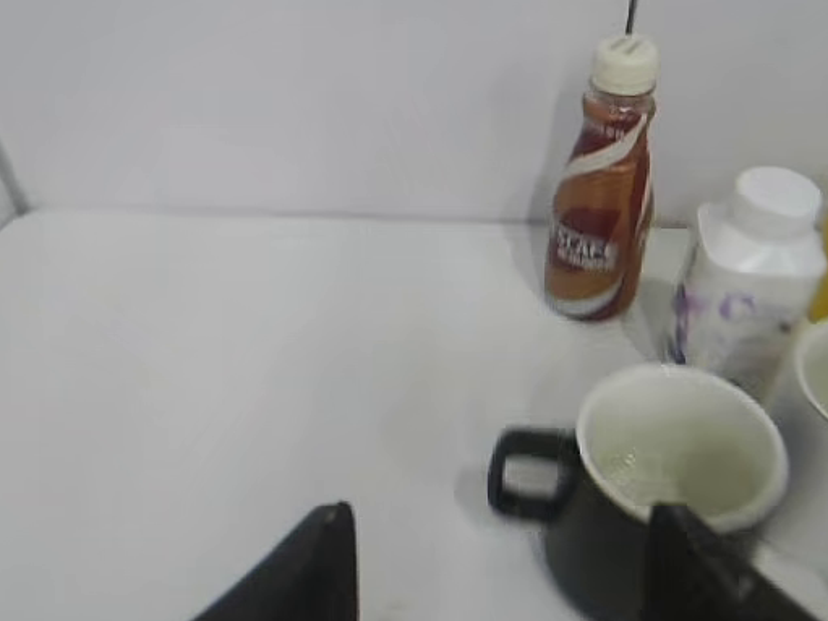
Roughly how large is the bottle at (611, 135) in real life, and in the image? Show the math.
True size ≈ 15.7 cm
Endpoints: (589, 318), (624, 35)
Size in pixels = √((624 − 589)² + (318 − 35)²) = 285 px
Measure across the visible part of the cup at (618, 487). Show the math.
True size ≈ 11.1 cm
Endpoints: (544, 557), (731, 384)
Size in pixels = √((731 − 544)² + (557 − 384)²) = 255 px
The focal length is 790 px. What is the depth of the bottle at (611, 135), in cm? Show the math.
Distance from the camera = focal length × true size ÷ size in pixels = 790 × 15.7 ÷ 285 = 43.5 cm
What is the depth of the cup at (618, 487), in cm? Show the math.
Distance from the camera = focal length × true size ÷ size in pixels = 790 × 11.1 ÷ 255 = 34.4 cm
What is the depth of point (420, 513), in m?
0.380
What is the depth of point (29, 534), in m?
0.365
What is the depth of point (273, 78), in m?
0.483
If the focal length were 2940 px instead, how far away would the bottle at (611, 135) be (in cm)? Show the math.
Distance from the camera = focal length × true size ÷ size in pixels = 2940 × 15.7 ÷ 285 = 162.0 cm
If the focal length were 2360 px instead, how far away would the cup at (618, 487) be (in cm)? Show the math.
Distance from the camera = focal length × true size ÷ size in pixels = 2360 × 11.1 ÷ 255 = 102.7 cm
